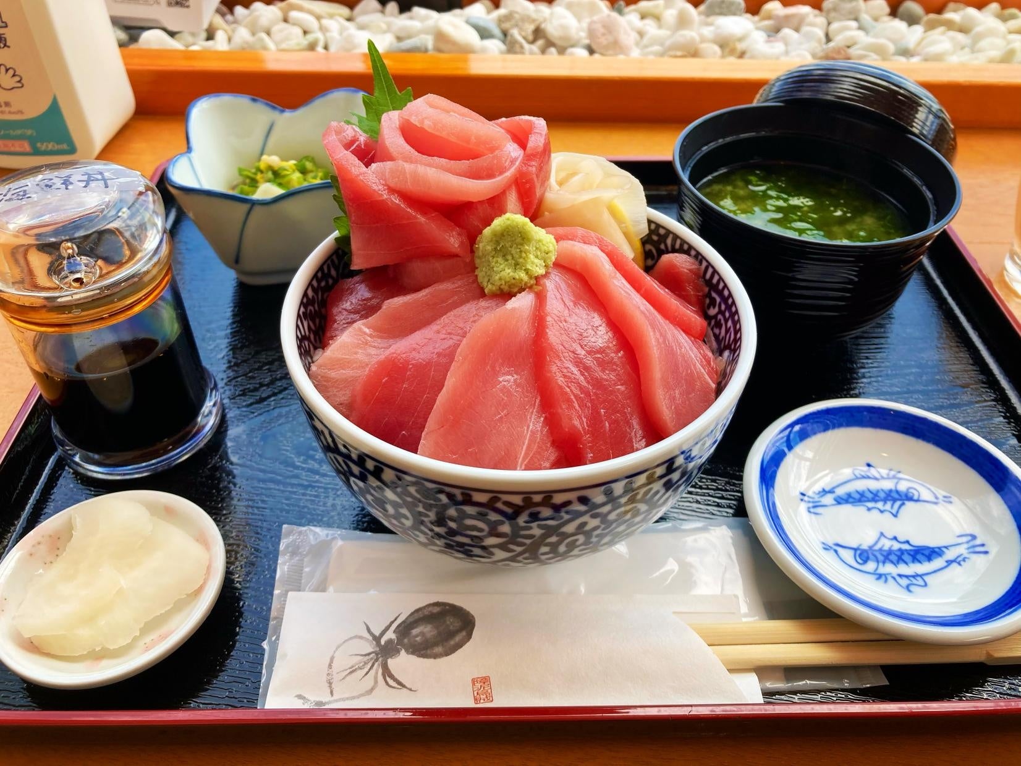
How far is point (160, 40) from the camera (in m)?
0.685
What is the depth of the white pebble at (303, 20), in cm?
74.2
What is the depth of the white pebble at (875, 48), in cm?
69.6
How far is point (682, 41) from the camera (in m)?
0.704
